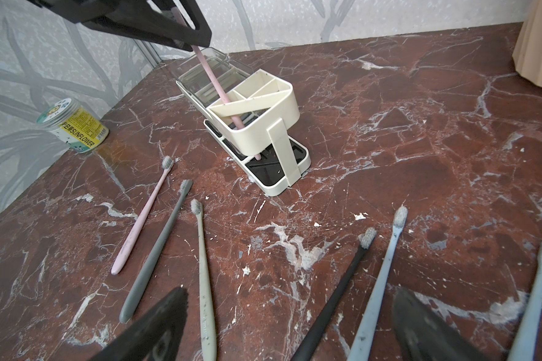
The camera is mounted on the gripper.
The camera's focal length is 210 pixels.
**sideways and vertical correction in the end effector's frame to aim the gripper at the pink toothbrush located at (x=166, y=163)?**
Left by 21.6 centimeters / down by 5.4 centimeters

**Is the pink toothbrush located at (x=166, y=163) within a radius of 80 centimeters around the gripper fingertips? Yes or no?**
Yes

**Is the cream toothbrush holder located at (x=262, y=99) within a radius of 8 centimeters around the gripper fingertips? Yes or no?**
No

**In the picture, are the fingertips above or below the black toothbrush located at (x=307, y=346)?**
Above

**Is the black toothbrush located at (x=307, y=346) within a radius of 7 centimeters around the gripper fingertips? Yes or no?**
No

